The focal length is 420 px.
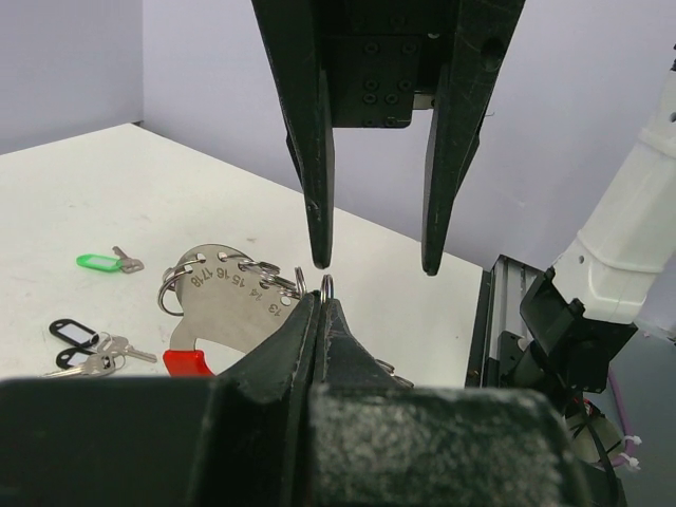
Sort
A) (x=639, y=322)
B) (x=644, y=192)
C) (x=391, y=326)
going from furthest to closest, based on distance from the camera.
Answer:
(x=639, y=322) > (x=391, y=326) > (x=644, y=192)

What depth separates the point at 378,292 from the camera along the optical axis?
543 mm

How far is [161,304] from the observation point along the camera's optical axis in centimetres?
41.8

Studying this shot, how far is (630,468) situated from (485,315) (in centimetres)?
22.4

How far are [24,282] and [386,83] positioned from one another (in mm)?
421

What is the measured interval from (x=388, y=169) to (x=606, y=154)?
0.316m

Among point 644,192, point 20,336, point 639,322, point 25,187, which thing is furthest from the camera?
point 639,322

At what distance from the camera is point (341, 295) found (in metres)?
0.521

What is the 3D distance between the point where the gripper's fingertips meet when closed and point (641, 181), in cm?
28.2

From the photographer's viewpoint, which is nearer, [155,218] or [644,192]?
[644,192]

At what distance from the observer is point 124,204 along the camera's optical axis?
567 mm

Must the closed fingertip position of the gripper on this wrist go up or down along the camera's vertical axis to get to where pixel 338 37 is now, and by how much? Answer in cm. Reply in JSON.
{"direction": "up", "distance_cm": 10.3}

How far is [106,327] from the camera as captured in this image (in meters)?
0.393

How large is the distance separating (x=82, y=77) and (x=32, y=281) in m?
0.430

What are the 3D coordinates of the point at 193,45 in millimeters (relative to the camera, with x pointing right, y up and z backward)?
(-249, 372, -721)

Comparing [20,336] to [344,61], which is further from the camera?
[20,336]

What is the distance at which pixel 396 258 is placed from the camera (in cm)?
62.1

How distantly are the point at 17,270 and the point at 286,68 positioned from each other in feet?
1.405

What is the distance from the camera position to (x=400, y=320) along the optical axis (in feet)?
1.666

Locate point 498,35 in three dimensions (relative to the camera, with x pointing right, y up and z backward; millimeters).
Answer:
(52, 71, -131)

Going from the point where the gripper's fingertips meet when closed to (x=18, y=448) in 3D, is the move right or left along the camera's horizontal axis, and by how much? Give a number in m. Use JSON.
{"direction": "left", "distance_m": 0.019}

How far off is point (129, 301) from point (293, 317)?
370 mm

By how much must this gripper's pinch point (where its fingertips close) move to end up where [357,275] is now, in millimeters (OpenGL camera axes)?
(34, -6, -414)

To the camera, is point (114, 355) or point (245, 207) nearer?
point (114, 355)

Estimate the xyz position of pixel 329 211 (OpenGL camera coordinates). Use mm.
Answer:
(-3, 18, -159)

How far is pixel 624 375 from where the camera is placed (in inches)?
20.73

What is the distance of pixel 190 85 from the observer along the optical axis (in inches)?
29.90
